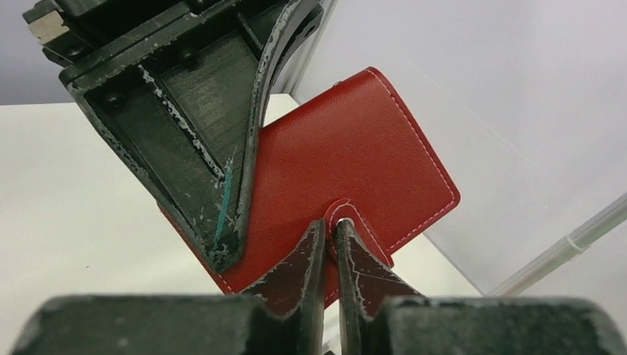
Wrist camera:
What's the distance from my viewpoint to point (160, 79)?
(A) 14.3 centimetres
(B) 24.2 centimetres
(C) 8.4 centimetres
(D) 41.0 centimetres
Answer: (A)
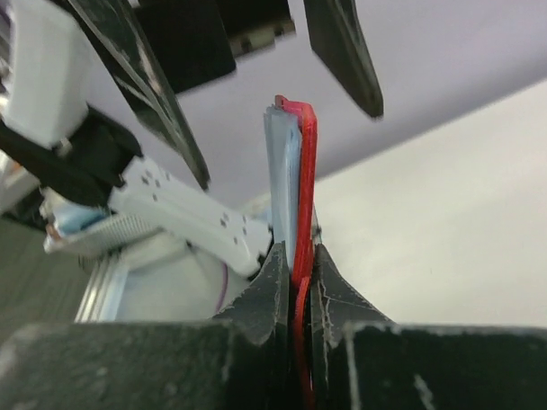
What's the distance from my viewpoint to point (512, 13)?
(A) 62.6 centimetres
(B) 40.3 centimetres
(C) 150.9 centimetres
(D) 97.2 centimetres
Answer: (A)
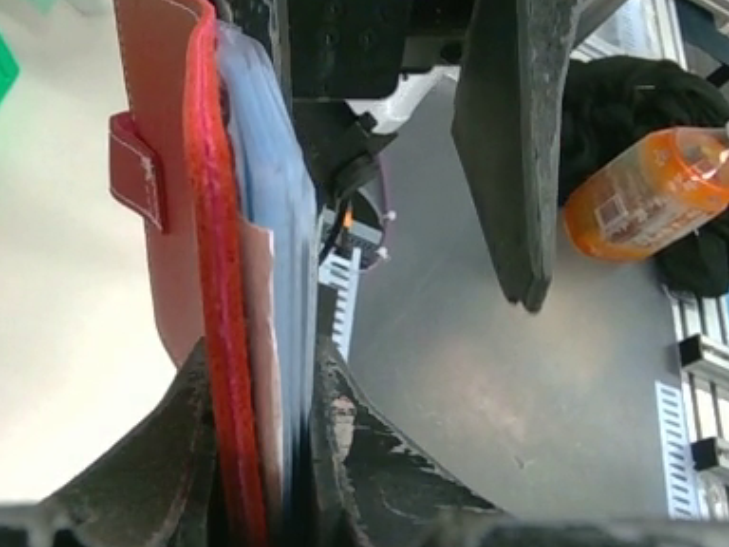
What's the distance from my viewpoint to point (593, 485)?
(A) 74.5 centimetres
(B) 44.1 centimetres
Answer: (A)
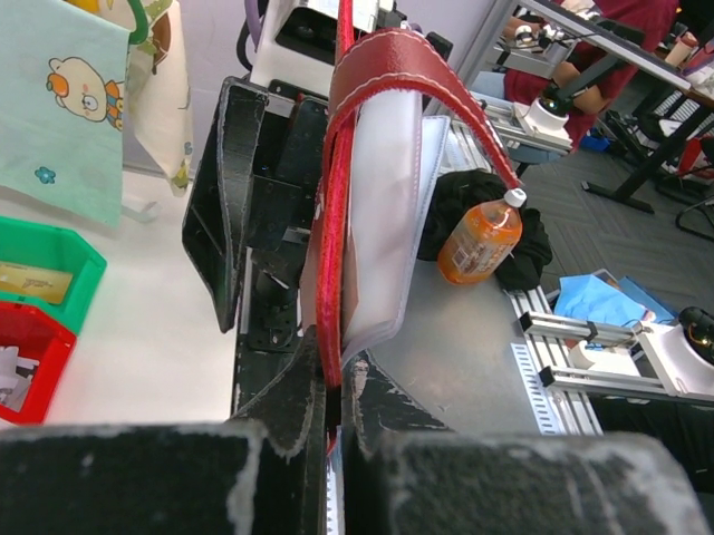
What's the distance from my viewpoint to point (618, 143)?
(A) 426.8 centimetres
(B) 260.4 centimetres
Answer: (A)
